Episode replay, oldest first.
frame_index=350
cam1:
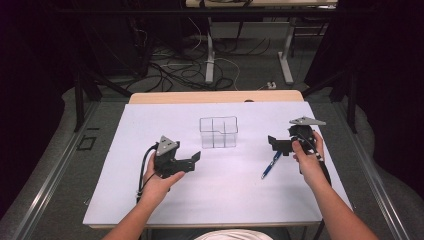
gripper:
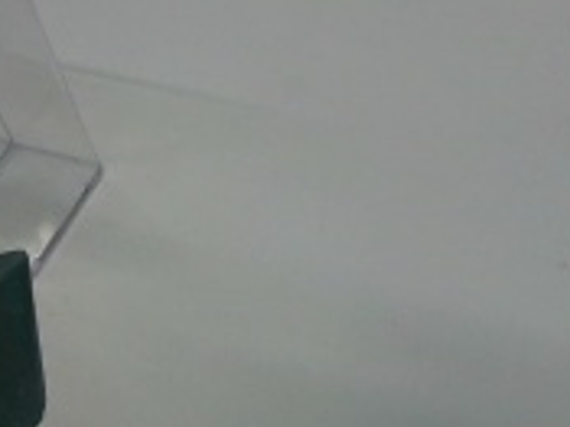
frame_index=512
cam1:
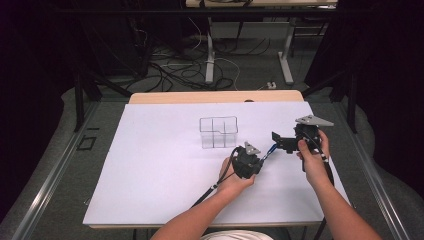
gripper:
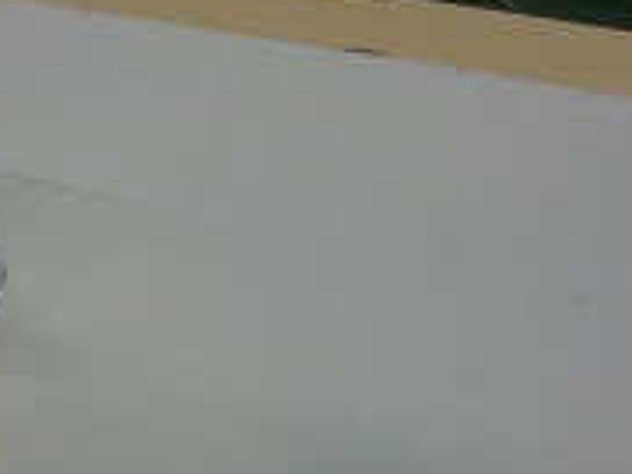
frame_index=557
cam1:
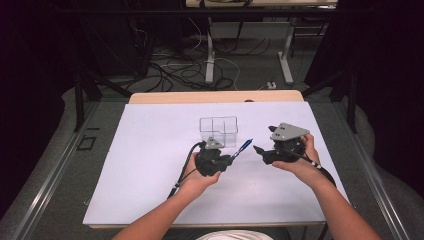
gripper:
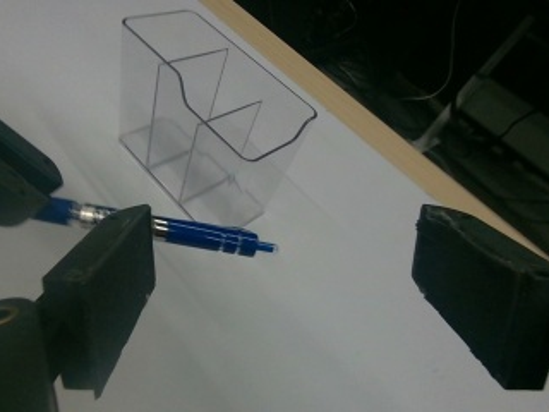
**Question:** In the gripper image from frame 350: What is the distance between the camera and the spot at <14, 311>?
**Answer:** The photo places the spot at <14, 311> at a depth of 8.1 cm.

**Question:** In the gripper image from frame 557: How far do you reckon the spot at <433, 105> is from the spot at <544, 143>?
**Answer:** From the spot at <433, 105> to the spot at <544, 143> it is 46.0 cm.

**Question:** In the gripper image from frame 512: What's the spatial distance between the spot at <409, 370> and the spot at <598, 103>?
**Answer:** The segment joining the spot at <409, 370> and the spot at <598, 103> has a length of 16.7 cm.

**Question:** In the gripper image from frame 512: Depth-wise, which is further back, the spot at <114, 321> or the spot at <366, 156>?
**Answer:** Of the spot at <114, 321> and the spot at <366, 156>, the more distant from the viewpoint is the spot at <366, 156>.

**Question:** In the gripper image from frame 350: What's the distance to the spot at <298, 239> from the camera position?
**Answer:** Looking through the camera, the spot at <298, 239> is about 24.4 cm away.

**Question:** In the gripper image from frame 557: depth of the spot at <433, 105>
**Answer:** The camera sees the spot at <433, 105> at a depth of 166.3 cm.

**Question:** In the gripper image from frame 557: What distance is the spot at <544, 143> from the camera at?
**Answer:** From the lens, the spot at <544, 143> is about 133.9 cm away.

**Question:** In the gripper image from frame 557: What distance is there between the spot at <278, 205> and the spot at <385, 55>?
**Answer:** The 3D distance between the spot at <278, 205> and the spot at <385, 55> comes to 165.5 cm.

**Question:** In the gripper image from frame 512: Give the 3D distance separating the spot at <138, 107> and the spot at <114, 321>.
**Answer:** Measured point to point, the spot at <138, 107> and the spot at <114, 321> are 12.2 cm apart.

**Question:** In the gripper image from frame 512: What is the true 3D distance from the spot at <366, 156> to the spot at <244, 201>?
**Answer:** Measured point to point, the spot at <366, 156> and the spot at <244, 201> are 5.6 cm apart.

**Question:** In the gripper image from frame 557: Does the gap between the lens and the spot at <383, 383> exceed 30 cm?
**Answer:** no

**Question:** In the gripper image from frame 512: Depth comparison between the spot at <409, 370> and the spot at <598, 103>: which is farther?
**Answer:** Of the spot at <409, 370> and the spot at <598, 103>, the more distant from the viewpoint is the spot at <598, 103>.

